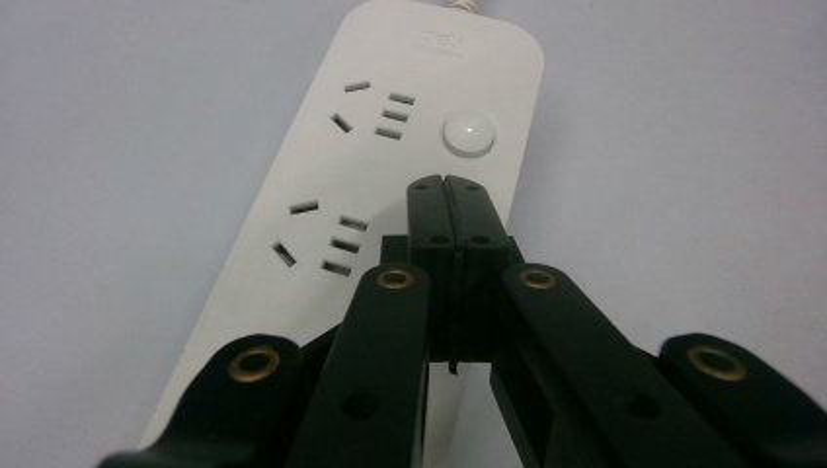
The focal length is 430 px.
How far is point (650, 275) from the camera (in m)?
0.140
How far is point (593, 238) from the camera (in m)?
0.145
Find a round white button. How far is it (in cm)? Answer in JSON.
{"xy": [469, 133], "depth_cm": 12.4}
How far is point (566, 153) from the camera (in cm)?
15.8
